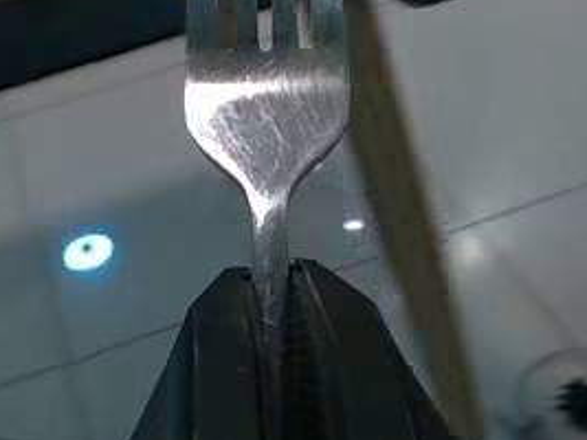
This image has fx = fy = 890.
point [363, 155] camera range = 25.2 inches
point [271, 240] camera distance = 4.1 inches
point [267, 58] depth value = 4.9 inches
